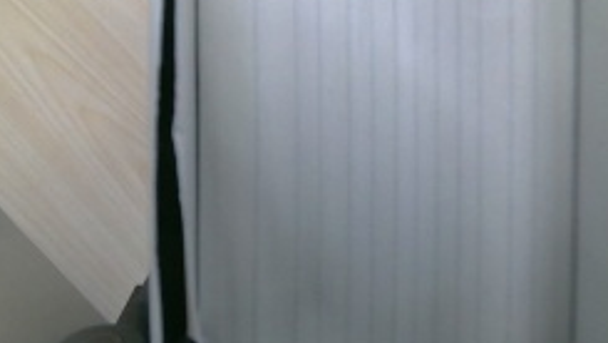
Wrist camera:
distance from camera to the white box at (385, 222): 69 mm
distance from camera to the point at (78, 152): 281 mm
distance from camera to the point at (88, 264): 280 mm
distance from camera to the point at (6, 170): 283 mm
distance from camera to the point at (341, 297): 69 mm
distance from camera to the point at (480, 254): 69 mm
